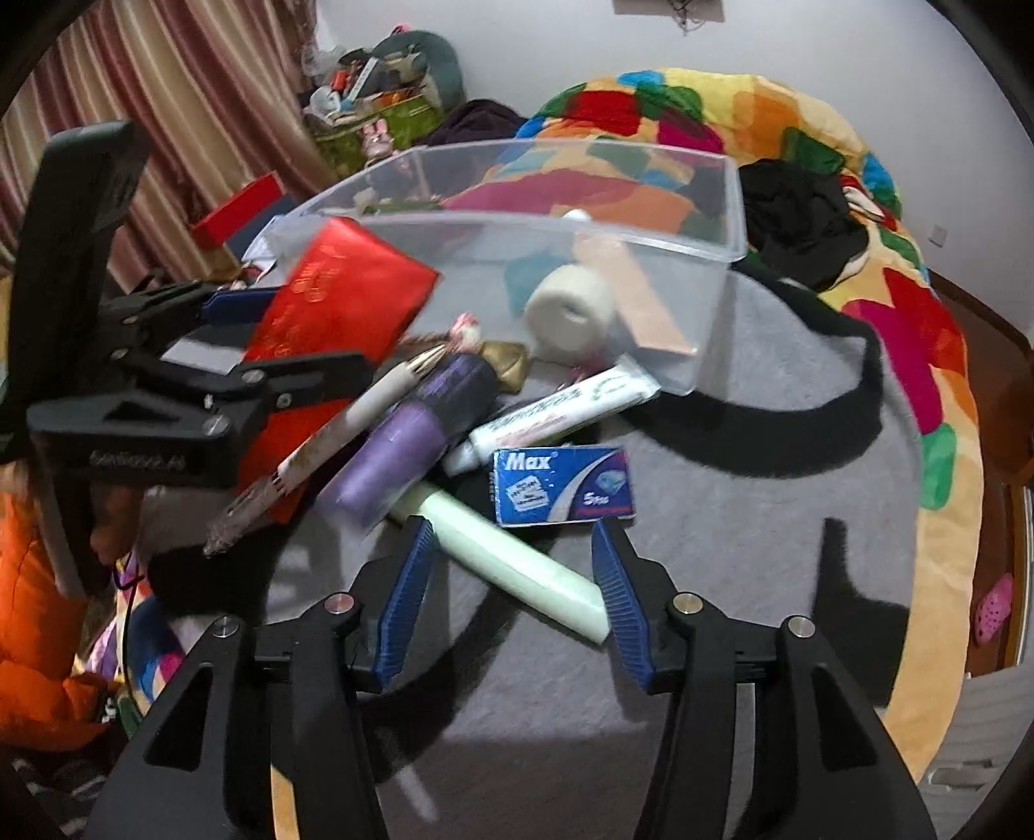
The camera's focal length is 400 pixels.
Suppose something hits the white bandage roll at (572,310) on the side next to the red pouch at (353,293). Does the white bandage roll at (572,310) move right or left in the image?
right

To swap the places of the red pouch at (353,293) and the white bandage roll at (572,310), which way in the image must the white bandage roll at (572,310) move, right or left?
left

